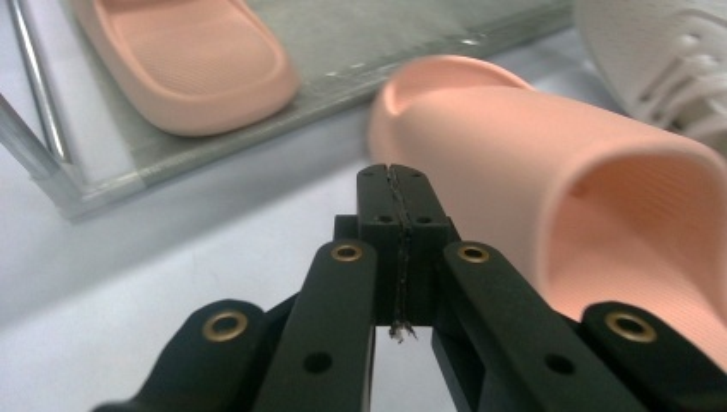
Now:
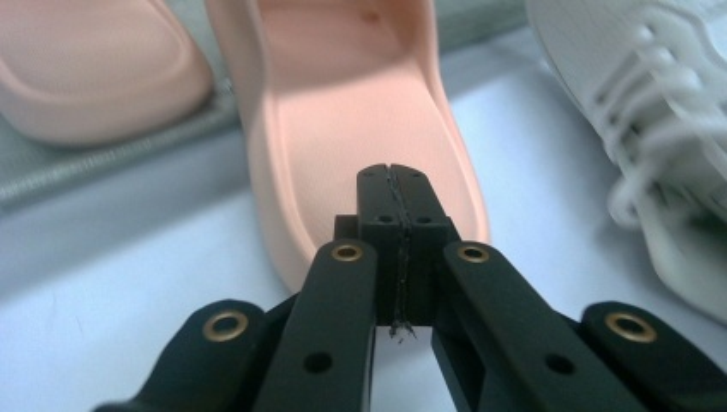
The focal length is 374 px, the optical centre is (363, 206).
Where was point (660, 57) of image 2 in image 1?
[703, 62]
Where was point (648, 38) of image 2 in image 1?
[692, 45]
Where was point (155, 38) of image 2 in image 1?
[256, 45]
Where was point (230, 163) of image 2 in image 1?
[316, 152]
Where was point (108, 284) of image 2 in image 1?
[232, 246]
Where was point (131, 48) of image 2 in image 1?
[239, 54]
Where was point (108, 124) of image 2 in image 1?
[224, 117]
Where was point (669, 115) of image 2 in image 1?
[709, 113]
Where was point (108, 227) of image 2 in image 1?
[226, 201]
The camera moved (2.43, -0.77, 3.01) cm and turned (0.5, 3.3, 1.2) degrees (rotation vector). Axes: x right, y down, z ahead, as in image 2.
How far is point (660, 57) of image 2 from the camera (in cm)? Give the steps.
Same point in image 1: (703, 62)
Lens distortion: small
With the camera's turn undone = (703, 62) rotated by (-0.5, -3.3, -1.2) degrees = (662, 66)
Shift in y = 66 − 57 = 9 px, too small to triangulate
Estimated depth ≈ 14.4 cm
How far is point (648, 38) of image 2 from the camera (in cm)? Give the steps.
Same point in image 1: (692, 45)
Lens distortion: small
With the camera's turn undone = (692, 45) rotated by (-0.5, -3.3, -1.2) degrees = (651, 50)
Shift in y = 50 − 38 = 12 px
Pixels from centre = 50 − 206 = -156 px
Depth = (focal length × move down − pixels from centre × move ahead) ÷ shift = (374 × (-0.77) − (-156) × 3.01) ÷ 12 = (-287.98 − (-469.56)) ÷ 12 = 181.58 ÷ 12 = 15.1 cm
